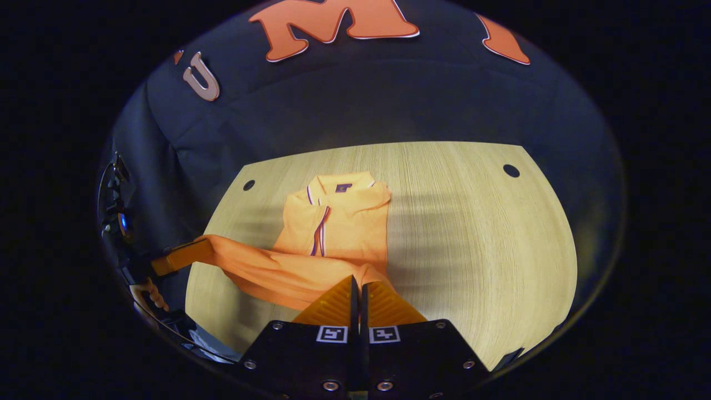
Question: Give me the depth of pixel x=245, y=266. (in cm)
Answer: Somewhere near 17.1 centimetres.

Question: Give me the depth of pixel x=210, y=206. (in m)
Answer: It's roughly 0.676 metres from the lens.

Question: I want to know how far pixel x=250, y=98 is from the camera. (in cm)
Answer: Approximately 36.1 centimetres.

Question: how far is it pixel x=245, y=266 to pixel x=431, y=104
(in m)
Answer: roughly 0.519 metres

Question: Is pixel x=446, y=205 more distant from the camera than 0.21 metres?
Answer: Yes

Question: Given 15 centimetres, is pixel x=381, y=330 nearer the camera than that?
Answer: Yes

